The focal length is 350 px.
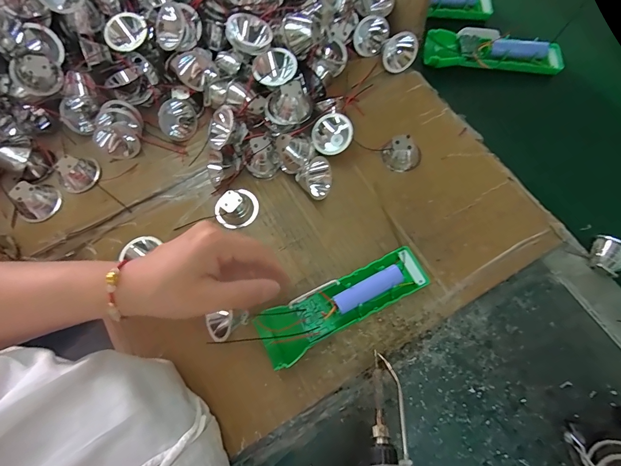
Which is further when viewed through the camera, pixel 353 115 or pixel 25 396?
pixel 353 115

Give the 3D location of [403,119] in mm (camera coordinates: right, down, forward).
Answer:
(105, -128, 392)

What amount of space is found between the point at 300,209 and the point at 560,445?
0.305 metres

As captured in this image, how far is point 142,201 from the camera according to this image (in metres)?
0.372

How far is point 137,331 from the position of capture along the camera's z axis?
1.030 feet

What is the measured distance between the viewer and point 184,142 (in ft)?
1.290

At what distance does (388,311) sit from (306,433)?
0.424 feet

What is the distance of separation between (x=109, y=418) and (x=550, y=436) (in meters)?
0.333

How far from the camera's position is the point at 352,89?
404mm

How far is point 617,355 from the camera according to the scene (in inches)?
11.74

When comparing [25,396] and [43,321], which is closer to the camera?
[25,396]

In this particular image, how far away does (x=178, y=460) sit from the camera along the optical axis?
0.218 metres

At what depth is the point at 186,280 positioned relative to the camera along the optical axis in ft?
0.814

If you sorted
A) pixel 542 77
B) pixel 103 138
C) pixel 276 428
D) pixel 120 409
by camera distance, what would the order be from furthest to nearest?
pixel 542 77 → pixel 103 138 → pixel 276 428 → pixel 120 409

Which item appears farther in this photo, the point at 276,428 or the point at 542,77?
the point at 542,77

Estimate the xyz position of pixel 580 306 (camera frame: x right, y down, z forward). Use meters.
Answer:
(0.248, 0.067, 0.319)

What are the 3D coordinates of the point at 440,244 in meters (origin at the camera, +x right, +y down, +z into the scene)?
(0.129, 0.011, 0.345)

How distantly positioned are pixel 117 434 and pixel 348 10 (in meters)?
0.432

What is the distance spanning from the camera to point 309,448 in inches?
11.83

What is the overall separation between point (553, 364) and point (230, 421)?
28.6 centimetres

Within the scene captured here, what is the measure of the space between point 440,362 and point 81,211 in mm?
386

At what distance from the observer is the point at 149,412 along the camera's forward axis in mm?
234

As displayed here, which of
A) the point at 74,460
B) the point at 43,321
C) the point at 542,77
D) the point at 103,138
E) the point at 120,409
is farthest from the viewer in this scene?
the point at 542,77
